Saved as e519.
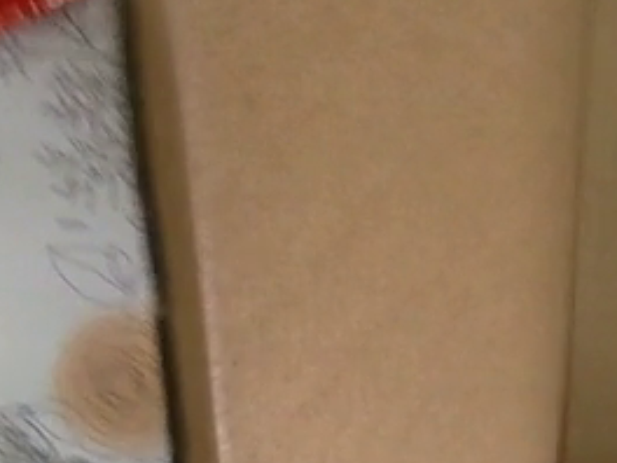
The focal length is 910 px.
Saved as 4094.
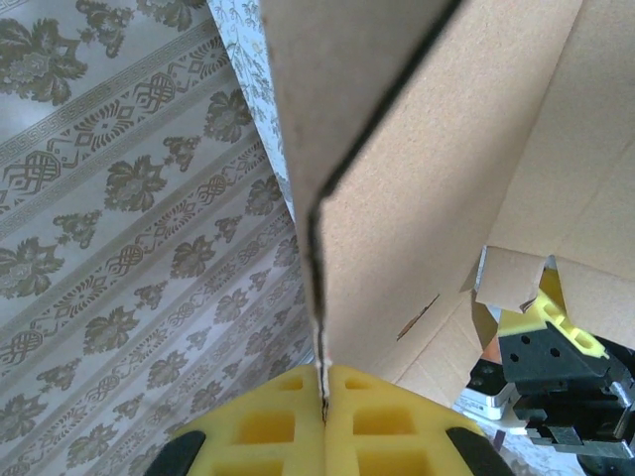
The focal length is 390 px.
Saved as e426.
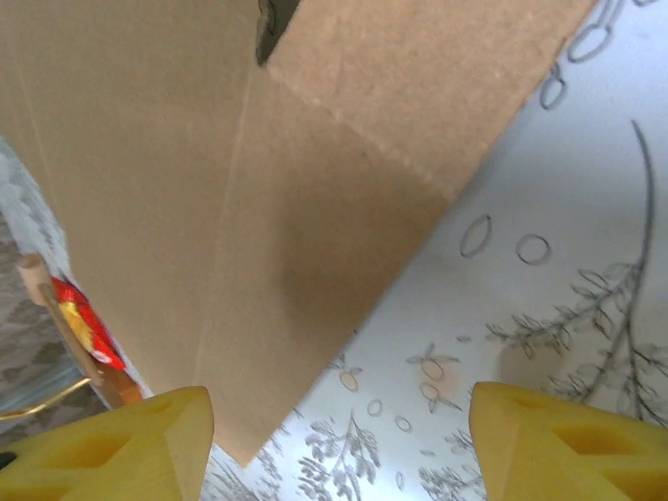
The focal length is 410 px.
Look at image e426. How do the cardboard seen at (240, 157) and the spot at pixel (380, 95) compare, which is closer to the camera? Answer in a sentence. Checking the cardboard seen at (240, 157) against the spot at pixel (380, 95), the one with less depth is the spot at pixel (380, 95).
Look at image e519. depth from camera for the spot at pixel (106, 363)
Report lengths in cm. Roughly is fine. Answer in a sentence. As far as I can tell, the spot at pixel (106, 363) is 26cm from the camera.
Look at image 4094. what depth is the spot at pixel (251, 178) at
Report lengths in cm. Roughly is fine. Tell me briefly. The camera depth at the spot at pixel (251, 178) is 54cm.
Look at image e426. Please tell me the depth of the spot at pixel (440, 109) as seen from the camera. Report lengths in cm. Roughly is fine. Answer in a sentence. The spot at pixel (440, 109) lies at roughly 7cm from the camera.
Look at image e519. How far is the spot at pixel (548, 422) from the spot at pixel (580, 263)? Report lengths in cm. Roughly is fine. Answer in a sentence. Measured in 3D, the distance from the spot at pixel (548, 422) to the spot at pixel (580, 263) is 4cm.
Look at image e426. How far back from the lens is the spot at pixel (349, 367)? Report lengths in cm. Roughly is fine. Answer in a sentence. The camera is separated from the spot at pixel (349, 367) by 14cm.
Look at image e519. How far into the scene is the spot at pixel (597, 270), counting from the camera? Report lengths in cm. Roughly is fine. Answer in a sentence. The spot at pixel (597, 270) lies at roughly 26cm from the camera.
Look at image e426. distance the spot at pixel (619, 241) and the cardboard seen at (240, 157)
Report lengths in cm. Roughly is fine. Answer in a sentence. The 3D distance between the spot at pixel (619, 241) and the cardboard seen at (240, 157) comes to 9cm.
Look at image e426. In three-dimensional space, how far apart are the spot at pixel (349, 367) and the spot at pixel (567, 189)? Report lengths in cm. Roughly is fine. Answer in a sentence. As the crow flies, the spot at pixel (349, 367) to the spot at pixel (567, 189) is 9cm.
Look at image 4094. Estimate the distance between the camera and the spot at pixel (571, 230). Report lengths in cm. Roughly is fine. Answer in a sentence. The camera sees the spot at pixel (571, 230) at a depth of 21cm.
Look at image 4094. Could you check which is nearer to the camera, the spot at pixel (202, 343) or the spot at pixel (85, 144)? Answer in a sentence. Of the spot at pixel (85, 144) and the spot at pixel (202, 343), the one nearer the lens is the spot at pixel (85, 144).
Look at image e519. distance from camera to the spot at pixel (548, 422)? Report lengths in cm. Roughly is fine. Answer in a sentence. The spot at pixel (548, 422) appears at a camera distance of 26cm.
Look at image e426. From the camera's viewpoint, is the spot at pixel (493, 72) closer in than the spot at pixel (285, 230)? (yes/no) yes
